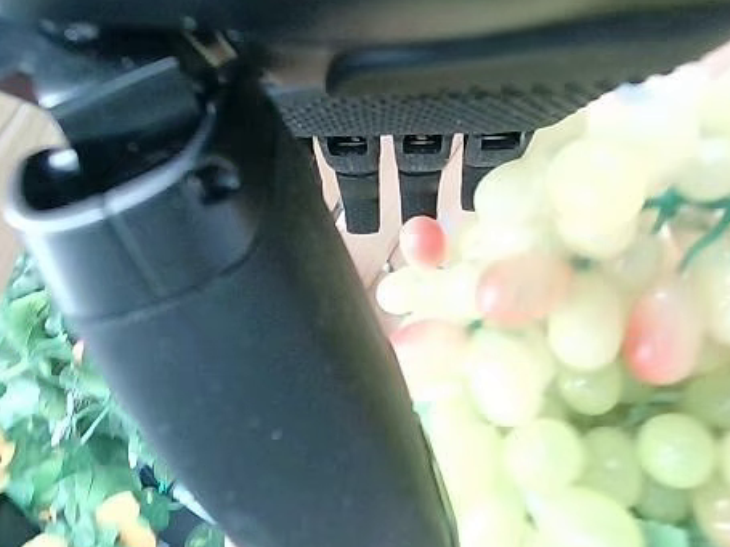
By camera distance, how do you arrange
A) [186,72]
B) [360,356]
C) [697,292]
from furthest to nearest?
[697,292]
[360,356]
[186,72]

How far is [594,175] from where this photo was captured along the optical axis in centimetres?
11.4

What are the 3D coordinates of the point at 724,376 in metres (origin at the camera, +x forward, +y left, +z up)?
(0.112, -0.082, -0.023)

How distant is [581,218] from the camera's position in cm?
11.6

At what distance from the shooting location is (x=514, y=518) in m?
0.11

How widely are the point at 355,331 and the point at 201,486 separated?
2.9 cm

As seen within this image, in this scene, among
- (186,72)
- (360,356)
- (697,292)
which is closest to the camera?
(186,72)

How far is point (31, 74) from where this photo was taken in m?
0.05

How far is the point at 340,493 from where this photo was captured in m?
0.07

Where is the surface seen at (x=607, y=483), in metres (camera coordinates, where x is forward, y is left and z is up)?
(0.112, -0.056, -0.048)

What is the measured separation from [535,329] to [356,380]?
0.06 meters

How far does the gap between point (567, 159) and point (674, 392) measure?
62mm

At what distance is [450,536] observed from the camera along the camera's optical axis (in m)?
0.09

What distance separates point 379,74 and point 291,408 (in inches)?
1.62

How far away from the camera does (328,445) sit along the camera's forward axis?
0.218 ft

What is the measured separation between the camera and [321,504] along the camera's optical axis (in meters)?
0.07

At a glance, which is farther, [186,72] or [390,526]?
[390,526]

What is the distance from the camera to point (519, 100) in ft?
0.21

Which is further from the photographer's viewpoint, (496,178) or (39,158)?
(496,178)

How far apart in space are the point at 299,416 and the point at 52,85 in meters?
0.05

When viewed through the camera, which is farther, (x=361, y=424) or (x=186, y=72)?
(x=361, y=424)

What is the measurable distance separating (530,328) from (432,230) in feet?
0.15

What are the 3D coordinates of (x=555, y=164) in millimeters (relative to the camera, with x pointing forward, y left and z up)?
(119, -46, 27)
